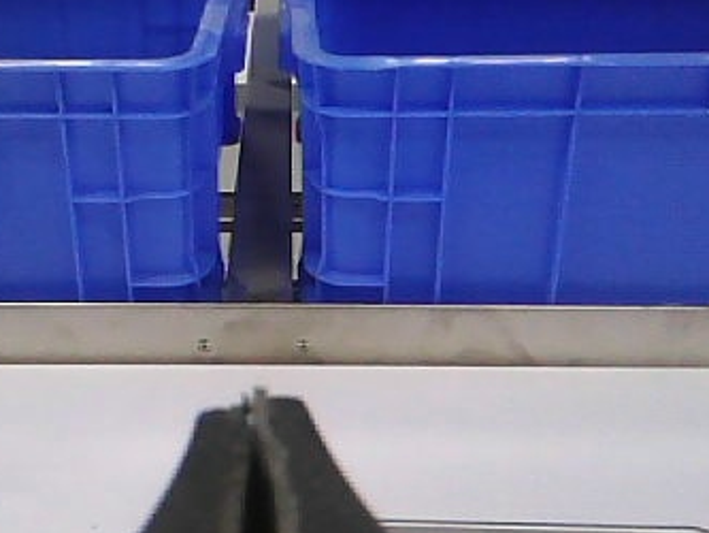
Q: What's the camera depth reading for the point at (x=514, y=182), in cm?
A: Depth: 56.5 cm.
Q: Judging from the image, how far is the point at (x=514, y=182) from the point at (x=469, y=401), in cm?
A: I'd say 11.8 cm.
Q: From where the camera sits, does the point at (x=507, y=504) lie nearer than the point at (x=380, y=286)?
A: Yes
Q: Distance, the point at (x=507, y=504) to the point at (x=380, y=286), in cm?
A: 15.1 cm or so.
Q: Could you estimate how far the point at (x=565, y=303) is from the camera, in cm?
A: I'd estimate 60.6 cm.
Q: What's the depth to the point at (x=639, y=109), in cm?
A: Estimated at 54.5 cm.
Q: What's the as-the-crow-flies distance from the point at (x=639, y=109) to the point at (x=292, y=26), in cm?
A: About 18.6 cm, straight-line.
